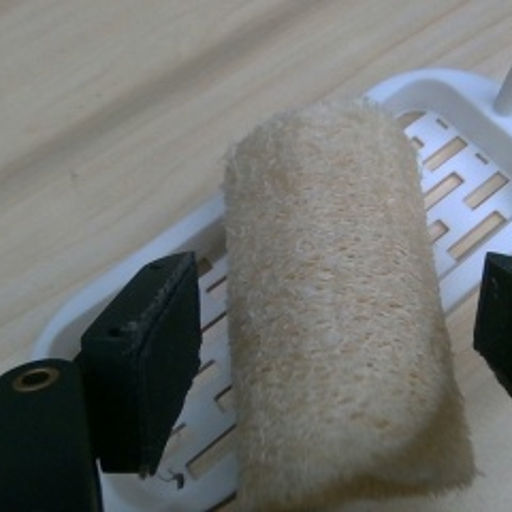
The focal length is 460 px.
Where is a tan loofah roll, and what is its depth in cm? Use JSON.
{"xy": [353, 432], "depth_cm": 7.5}
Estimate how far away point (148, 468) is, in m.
0.070
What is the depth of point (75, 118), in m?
0.165
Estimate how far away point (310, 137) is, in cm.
9.9
